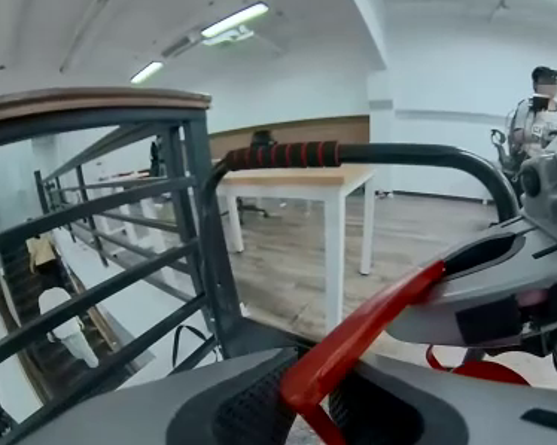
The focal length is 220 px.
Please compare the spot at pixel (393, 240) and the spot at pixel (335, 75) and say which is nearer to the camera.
It's the spot at pixel (393, 240).
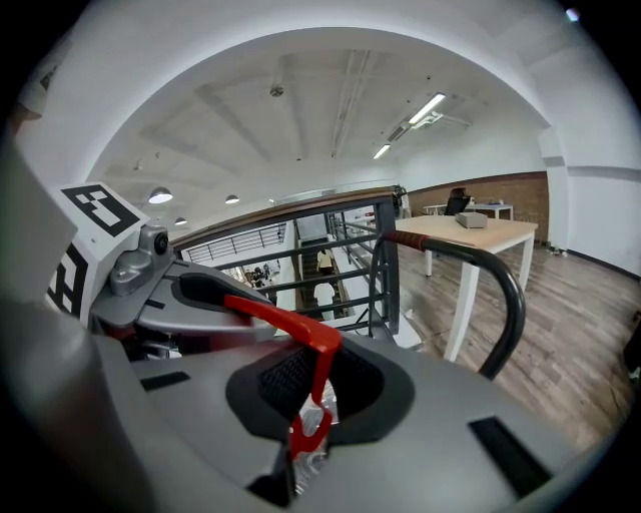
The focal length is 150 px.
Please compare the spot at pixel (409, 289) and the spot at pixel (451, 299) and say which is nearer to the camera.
It's the spot at pixel (451, 299).
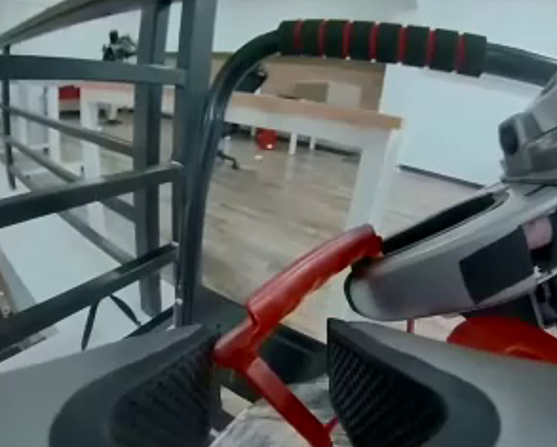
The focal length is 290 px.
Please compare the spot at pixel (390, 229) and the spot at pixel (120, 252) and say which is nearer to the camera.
It's the spot at pixel (120, 252).
